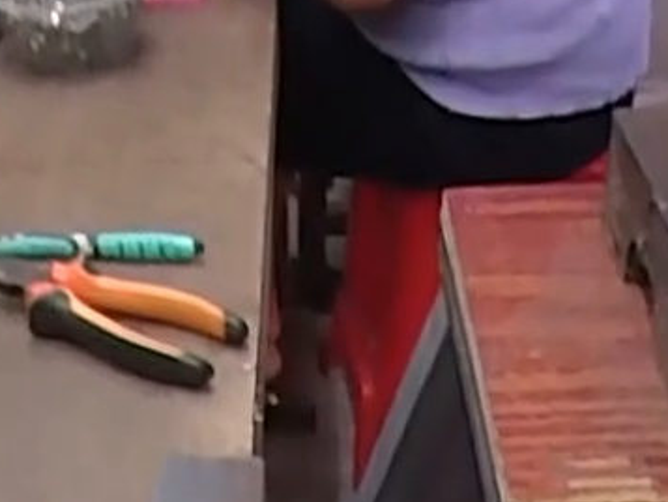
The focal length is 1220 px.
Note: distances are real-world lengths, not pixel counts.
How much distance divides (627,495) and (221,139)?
0.365 meters

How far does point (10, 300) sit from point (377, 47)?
638 mm

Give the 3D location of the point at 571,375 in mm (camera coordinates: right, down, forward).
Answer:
(125, 66, 669)

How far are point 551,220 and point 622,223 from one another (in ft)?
0.218

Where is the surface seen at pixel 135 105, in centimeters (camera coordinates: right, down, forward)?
(-14.6, -10.7, 88.8)

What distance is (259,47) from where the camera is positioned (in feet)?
3.262

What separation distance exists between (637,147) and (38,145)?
40.4cm

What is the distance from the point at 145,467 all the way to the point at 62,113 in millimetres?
404

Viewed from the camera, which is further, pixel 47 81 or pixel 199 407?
pixel 47 81

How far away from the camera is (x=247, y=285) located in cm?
68.6

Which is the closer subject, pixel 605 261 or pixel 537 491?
pixel 537 491

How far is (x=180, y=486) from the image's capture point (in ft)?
1.774

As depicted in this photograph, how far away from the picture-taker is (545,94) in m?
1.239

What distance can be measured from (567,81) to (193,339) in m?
0.695

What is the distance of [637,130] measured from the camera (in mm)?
730

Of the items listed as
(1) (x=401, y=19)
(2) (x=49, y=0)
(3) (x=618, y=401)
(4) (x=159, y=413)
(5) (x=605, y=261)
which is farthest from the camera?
(1) (x=401, y=19)

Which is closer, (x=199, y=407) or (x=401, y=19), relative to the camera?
(x=199, y=407)

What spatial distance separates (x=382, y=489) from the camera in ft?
3.214

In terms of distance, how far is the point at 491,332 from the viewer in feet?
2.293

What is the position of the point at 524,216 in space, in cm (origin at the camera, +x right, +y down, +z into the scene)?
(12.3, -2.3, 81.7)

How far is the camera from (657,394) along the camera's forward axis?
65.7cm

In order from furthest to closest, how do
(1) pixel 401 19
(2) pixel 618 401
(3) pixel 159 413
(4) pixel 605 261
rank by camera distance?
1. (1) pixel 401 19
2. (4) pixel 605 261
3. (2) pixel 618 401
4. (3) pixel 159 413

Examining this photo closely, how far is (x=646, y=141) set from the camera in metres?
0.717
